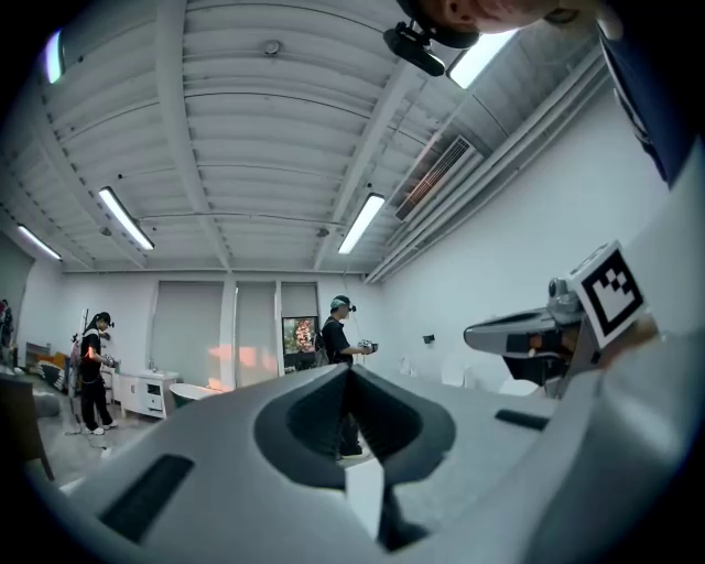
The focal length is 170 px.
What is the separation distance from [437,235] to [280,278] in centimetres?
299.6

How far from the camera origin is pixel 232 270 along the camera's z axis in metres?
2.864

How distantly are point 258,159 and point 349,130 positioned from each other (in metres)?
0.918

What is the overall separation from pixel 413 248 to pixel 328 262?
67.09 inches

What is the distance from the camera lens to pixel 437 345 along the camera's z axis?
2.426 m

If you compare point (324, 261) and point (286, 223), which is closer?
point (286, 223)

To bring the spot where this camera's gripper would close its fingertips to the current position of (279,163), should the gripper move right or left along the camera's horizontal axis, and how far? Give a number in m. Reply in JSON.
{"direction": "left", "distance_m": 0.733}

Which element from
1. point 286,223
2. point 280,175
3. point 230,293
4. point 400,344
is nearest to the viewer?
point 280,175

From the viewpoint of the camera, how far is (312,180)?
1659 mm

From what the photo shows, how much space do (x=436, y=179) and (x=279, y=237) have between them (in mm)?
2348

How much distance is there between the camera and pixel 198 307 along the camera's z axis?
247.1cm

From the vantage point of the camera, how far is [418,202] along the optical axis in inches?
73.76

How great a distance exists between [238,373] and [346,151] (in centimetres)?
358.8

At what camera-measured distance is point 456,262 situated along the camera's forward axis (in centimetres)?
219.4

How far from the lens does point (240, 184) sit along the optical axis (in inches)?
58.77

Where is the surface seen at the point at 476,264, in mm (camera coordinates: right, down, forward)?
(1660, -233, 1908)

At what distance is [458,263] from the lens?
2.162 metres

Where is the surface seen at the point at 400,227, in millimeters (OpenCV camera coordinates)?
(812, -913, 2629)

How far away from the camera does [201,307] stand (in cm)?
248.8

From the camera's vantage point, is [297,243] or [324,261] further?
[324,261]

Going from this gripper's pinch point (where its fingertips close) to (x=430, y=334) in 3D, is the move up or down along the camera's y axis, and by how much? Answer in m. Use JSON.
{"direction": "down", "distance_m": 0.825}

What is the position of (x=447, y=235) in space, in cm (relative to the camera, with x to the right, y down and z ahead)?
(149.4, -73.5, 232.6)

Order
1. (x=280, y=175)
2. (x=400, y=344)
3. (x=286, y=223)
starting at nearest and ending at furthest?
(x=280, y=175)
(x=286, y=223)
(x=400, y=344)

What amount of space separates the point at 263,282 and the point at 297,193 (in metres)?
2.035

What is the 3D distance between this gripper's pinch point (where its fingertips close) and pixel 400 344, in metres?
3.539

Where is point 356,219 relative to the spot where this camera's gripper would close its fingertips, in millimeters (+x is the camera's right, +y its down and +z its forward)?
(52, -821, 1851)
